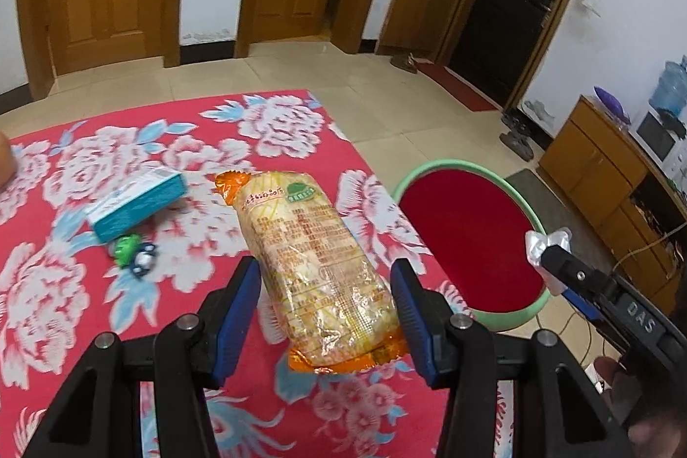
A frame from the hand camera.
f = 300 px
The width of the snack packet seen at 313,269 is 1.6 inches.
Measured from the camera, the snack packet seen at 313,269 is 4.2 inches away.
